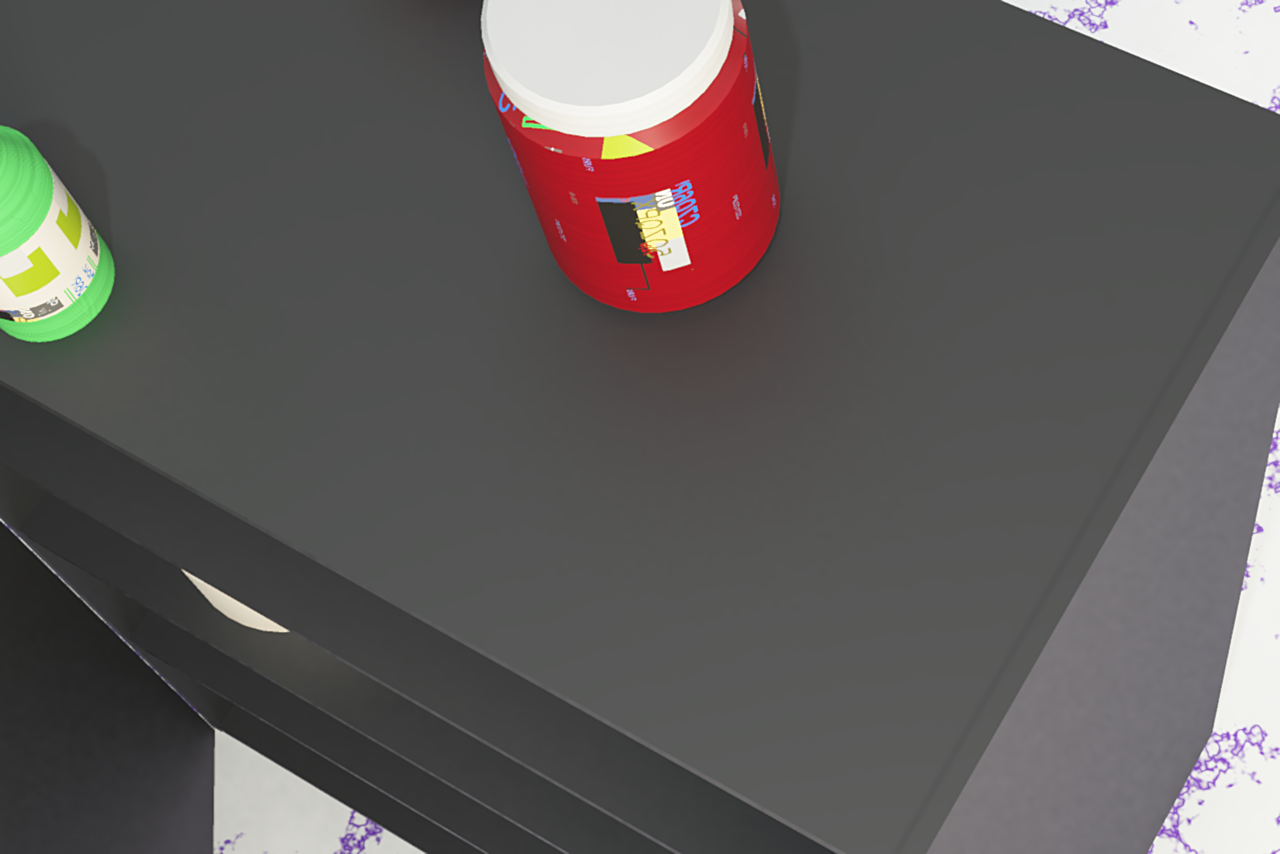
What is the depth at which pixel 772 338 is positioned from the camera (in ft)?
2.55

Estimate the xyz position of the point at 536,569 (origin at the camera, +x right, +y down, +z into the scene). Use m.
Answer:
(-0.033, 0.045, 0.756)

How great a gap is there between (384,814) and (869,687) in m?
0.71

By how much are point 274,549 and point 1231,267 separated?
0.39 meters

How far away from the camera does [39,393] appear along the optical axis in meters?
0.81

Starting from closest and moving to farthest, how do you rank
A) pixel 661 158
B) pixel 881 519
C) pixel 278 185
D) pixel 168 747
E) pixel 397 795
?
pixel 661 158 < pixel 881 519 < pixel 278 185 < pixel 397 795 < pixel 168 747

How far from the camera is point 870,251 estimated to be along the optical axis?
2.576 feet

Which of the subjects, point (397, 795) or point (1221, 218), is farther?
point (397, 795)

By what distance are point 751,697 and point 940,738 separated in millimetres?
59

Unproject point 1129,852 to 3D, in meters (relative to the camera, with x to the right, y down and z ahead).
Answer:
(0.251, 0.218, 1.224)

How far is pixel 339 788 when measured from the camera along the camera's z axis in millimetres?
1395

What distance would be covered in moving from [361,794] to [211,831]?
0.09m

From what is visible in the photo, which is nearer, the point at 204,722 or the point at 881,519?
the point at 881,519

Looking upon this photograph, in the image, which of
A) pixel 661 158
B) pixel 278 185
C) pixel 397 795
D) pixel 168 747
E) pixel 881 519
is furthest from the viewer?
pixel 168 747

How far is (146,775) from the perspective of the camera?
1296 millimetres

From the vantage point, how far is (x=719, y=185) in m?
0.73

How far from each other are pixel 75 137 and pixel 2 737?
0.36m

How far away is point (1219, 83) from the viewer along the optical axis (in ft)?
4.96

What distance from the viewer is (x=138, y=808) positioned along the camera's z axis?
4.187 ft

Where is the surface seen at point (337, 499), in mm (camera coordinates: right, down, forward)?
(-98, 24, 777)

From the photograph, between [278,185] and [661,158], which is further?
[278,185]

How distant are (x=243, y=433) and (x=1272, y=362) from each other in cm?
37.6

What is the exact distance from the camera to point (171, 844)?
1322 millimetres
